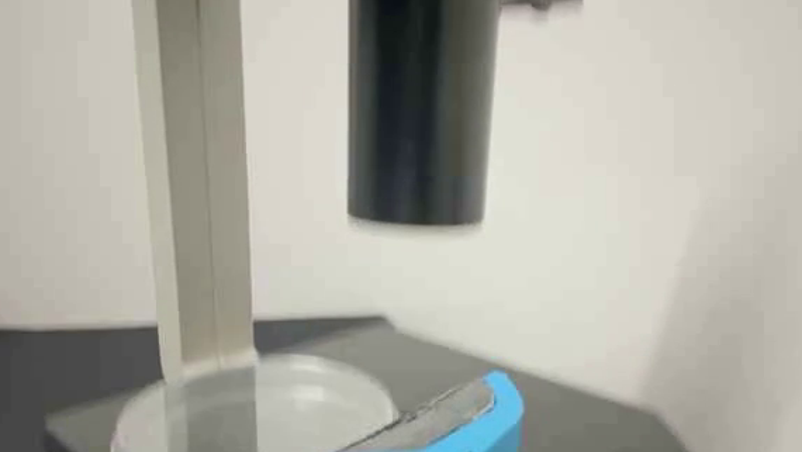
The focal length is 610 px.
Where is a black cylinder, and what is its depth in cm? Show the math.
Location: (424, 28)
Opposite edges: (349, 99), (491, 99)
Apparent span = 491 - 349 = 142 px
Real span ≈ 4.1 cm
Distance = focal length · real span / apparent span = 610 · 4.1 / 142 = 17.6 cm
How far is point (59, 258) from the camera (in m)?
0.731
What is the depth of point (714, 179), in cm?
30.9
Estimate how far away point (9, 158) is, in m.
0.688
